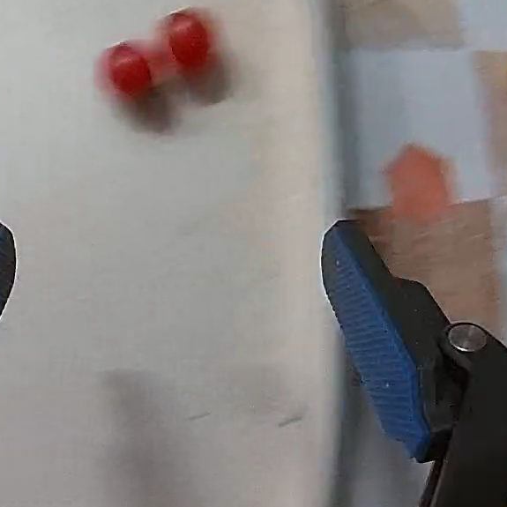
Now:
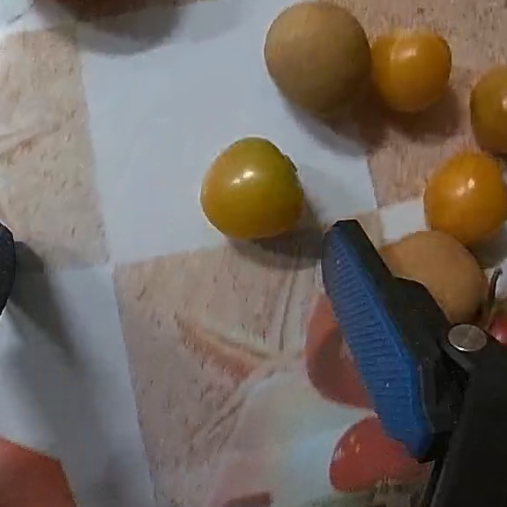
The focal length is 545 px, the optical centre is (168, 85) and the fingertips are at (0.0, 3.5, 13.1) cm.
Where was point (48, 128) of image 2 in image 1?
out of view
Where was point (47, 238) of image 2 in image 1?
[435, 32]
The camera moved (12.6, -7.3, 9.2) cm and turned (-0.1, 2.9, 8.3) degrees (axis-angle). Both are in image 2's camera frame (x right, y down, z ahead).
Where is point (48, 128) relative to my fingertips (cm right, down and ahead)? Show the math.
In image 1: out of view, so can't triangulate
Depth ≈ 13.1 cm
Right of the camera = (x − centre x) × depth / focal length = (48 − 168) × 13.1 / 545 = -2.9 cm
Down from the camera = (y − centre y) × depth / focal length = (128 − 85) × 13.1 / 545 = 1.0 cm
From the fingertips = (right, down, depth) − fingertips = (-2.9, 1.0, 13.1) − (0.0, 3.5, 13.1) = (-2.9, -2.5, 0.0) cm
Between the fingers? no
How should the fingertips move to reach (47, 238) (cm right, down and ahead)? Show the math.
In image 1: (435, 32)
Lens distortion: too large to triangulate
Depth ≈ 12.2 cm
Right of the camera ≈ -2.8 cm
Down from the camera ≈ 3.6 cm
From the fingertips = (right, down, depth) − fingertips = (-2.8, 3.6, 12.2) − (0.0, 3.5, 13.1) = (-2.8, 0.1, -0.9) cm
Between the fingers? maybe
